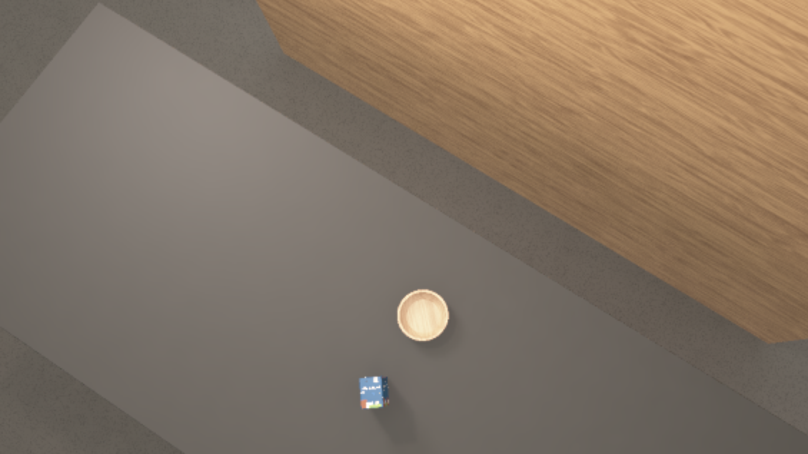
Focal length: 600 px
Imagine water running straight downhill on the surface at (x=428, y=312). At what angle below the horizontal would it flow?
0°
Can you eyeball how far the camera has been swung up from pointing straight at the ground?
15°
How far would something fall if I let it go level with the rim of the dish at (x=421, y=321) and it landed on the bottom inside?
2 cm
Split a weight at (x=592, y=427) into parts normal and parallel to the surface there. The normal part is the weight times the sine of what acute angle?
90°
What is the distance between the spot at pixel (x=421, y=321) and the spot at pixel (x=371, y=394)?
17 cm
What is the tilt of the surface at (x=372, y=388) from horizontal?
0°
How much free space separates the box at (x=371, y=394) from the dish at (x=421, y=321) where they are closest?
8 cm
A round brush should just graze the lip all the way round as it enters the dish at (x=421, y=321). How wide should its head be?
8 cm
